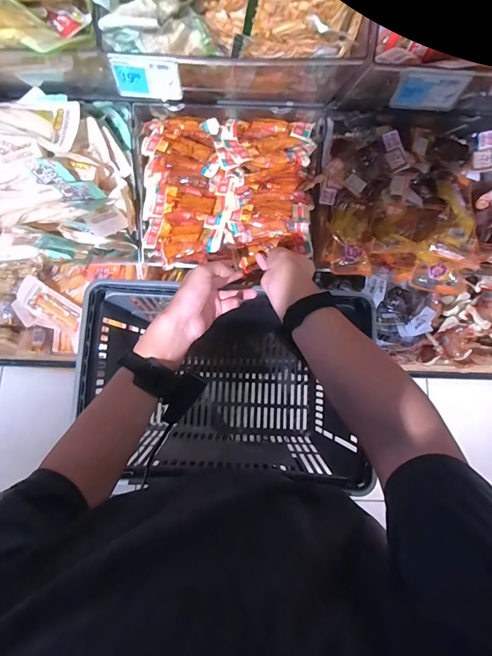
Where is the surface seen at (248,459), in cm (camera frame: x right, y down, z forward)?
(0.5, 23.6, 61.3)

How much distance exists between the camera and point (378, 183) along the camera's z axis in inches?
21.95

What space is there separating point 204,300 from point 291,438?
0.437m

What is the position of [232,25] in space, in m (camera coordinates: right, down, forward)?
(-0.015, -0.347, 0.390)

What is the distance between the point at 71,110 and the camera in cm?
49.8

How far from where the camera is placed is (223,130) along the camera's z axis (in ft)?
1.761

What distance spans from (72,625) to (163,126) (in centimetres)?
61.2

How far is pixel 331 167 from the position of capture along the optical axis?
22.02 inches

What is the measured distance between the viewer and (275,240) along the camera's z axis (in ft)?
1.927

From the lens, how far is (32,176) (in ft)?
1.715

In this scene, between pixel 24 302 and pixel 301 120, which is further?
pixel 24 302

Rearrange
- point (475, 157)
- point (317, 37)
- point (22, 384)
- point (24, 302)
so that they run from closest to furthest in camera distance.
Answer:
1. point (317, 37)
2. point (475, 157)
3. point (24, 302)
4. point (22, 384)

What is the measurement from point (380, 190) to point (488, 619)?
0.549 meters

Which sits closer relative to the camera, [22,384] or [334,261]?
[334,261]

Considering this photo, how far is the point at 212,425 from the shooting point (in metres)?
0.773

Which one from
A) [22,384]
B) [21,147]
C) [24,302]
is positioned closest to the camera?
[21,147]

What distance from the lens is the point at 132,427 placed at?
15.92 inches

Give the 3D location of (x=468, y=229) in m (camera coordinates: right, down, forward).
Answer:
(0.369, -0.163, 0.564)

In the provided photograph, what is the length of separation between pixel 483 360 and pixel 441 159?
513 mm

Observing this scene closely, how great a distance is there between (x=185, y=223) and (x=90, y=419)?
35.6 cm

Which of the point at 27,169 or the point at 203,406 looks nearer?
the point at 27,169

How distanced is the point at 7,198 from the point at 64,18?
10.97 inches

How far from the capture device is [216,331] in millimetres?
810
